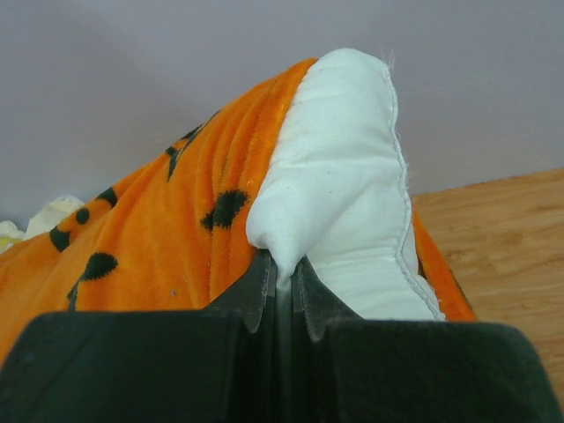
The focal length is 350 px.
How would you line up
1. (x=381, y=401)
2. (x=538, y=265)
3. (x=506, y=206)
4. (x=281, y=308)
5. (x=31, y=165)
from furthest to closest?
(x=506, y=206) → (x=538, y=265) → (x=31, y=165) → (x=281, y=308) → (x=381, y=401)

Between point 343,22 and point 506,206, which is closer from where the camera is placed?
point 343,22

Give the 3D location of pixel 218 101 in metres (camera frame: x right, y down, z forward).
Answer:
(-0.095, -0.154, 0.469)

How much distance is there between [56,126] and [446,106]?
1.863 ft

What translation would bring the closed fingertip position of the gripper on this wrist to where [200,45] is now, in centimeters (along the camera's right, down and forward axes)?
(-10.3, -22.1, 25.9)

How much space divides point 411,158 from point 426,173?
0.189 ft

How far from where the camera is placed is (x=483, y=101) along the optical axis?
54.6cm

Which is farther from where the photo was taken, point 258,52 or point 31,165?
point 31,165

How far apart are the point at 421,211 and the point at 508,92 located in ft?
0.79

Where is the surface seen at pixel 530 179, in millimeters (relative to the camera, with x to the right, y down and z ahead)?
(496, -72, 692)

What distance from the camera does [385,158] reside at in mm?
159

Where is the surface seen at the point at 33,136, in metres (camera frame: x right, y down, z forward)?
(-0.342, -0.106, 0.458)

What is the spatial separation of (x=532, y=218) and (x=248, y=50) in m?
0.58

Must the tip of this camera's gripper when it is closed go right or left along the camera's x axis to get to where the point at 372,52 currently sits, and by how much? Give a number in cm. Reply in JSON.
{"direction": "right", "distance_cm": 11.3}

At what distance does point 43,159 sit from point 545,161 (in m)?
0.90

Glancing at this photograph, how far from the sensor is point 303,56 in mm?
442

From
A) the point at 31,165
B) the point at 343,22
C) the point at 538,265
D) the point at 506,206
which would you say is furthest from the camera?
the point at 506,206

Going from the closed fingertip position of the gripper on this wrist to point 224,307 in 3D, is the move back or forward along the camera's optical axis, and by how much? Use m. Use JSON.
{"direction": "back", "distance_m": 0.066}

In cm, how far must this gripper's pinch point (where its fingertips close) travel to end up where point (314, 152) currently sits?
4.7

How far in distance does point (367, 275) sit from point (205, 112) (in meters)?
0.40

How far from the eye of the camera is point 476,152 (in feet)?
2.07

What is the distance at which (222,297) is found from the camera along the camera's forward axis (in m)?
0.09

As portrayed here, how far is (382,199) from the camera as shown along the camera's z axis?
0.15 m

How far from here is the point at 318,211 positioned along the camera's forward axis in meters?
0.14

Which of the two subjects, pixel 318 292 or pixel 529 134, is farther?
pixel 529 134

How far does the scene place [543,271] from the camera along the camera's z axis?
56.4cm

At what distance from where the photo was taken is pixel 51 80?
16.10 inches
